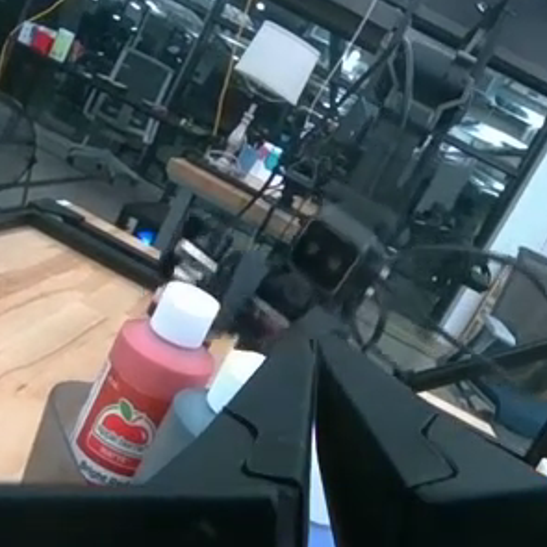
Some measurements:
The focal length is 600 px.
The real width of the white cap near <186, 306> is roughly 1.0 inches.
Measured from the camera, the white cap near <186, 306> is 10.8 inches away.
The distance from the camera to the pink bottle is 10.4 inches.
